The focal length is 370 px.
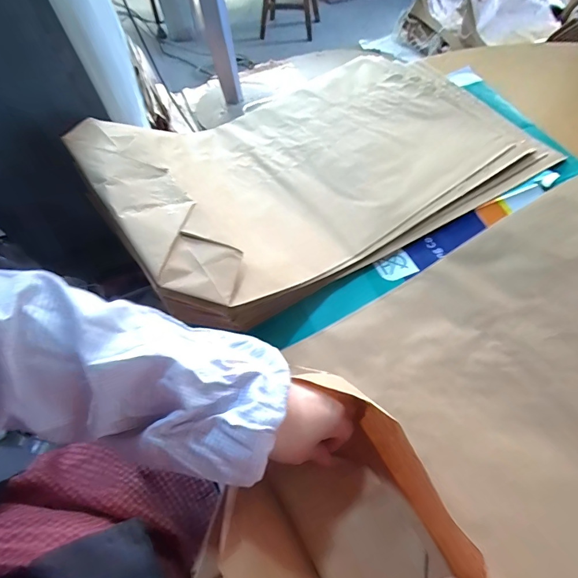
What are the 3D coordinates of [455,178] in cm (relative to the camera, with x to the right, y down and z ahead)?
(25.1, -16.6, 56.4)

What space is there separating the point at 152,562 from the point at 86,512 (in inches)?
3.85

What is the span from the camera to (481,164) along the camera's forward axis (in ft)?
1.899

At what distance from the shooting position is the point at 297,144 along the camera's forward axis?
0.611 meters

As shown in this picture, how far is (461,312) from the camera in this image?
0.412m

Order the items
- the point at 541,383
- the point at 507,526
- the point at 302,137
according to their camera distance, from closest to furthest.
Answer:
the point at 507,526 < the point at 541,383 < the point at 302,137

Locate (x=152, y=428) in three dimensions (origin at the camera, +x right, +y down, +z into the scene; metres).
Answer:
(-0.095, 0.097, 0.255)

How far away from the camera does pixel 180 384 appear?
9.68 inches

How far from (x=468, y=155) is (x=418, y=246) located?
195 millimetres

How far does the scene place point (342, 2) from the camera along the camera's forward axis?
211.0 centimetres

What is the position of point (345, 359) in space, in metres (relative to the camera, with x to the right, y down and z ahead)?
(0.061, 0.077, 0.399)

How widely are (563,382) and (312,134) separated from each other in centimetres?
49.1

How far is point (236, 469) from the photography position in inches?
9.90

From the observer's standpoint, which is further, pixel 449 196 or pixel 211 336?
pixel 449 196

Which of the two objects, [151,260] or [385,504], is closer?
[385,504]

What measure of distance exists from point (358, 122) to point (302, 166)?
146 mm

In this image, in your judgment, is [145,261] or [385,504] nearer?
[385,504]

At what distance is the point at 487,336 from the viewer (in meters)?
0.397

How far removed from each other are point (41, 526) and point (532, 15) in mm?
2128

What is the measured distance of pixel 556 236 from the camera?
1.384ft

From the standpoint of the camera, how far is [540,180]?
56.4cm

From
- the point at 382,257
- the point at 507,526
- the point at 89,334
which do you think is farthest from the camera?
the point at 382,257

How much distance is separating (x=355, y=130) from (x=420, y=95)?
15.4cm
